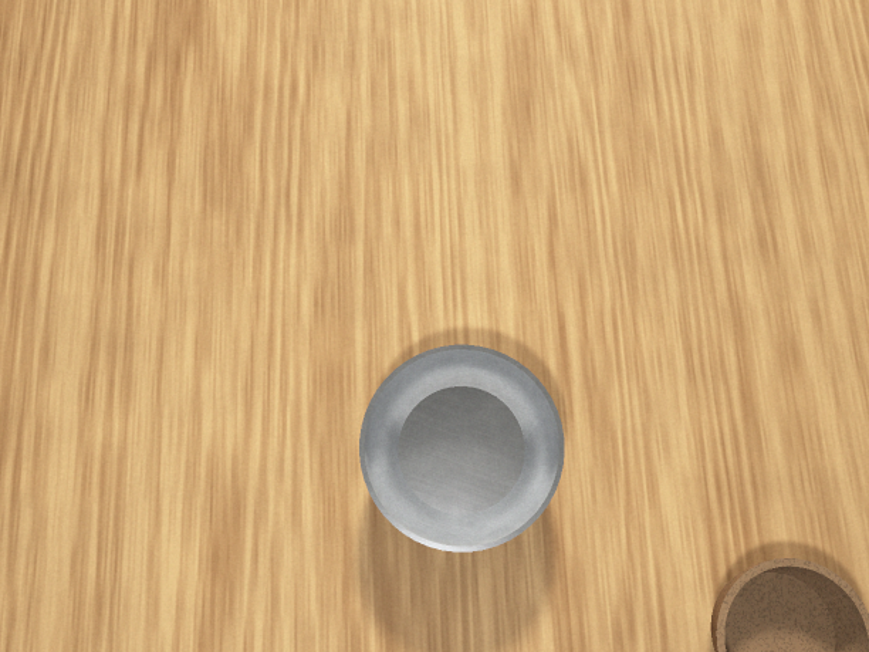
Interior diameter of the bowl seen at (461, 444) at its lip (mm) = 119
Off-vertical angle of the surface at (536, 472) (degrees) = 36
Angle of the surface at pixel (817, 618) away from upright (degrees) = 90
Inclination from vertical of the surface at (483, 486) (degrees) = 90
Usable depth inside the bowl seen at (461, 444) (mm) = 37
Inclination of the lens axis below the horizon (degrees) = 76
